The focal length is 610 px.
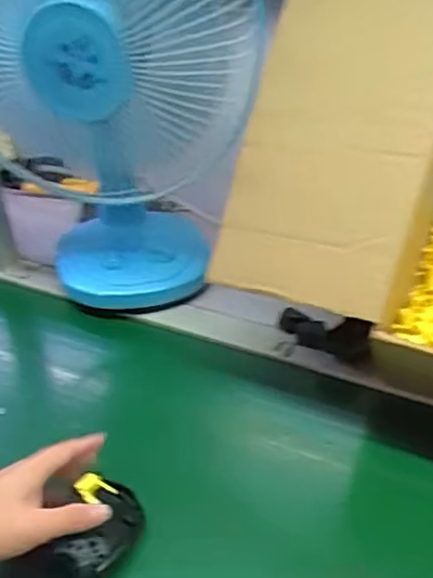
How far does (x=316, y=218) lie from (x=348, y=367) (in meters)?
0.199

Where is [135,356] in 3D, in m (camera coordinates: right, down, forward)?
(-0.094, 0.084, 0.725)

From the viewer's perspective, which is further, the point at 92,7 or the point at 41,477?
the point at 92,7

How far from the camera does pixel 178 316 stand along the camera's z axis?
0.772 meters

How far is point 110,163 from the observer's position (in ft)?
2.265

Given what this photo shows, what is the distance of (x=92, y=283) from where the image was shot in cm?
77.1

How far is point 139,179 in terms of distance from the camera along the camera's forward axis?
709 mm

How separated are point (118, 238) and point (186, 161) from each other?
0.179 m

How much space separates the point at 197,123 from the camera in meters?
0.651

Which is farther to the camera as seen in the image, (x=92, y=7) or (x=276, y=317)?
(x=276, y=317)

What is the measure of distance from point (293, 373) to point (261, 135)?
9.91 inches

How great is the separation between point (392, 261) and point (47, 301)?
1.492 ft

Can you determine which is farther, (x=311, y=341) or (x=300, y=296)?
(x=311, y=341)

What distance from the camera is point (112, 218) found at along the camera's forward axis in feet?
2.918

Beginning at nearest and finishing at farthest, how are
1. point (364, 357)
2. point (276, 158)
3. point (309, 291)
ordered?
point (309, 291) → point (276, 158) → point (364, 357)

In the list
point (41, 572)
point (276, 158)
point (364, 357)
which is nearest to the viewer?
point (41, 572)

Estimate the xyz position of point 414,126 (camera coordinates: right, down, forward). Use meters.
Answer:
(0.163, -0.127, 0.539)

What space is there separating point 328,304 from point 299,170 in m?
0.135

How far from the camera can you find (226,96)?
0.643m

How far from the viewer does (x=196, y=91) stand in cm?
64.0

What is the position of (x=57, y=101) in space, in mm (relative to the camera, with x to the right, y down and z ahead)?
(-149, -169, 636)

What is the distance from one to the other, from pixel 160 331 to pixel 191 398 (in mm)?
115

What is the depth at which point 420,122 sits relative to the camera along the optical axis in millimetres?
536
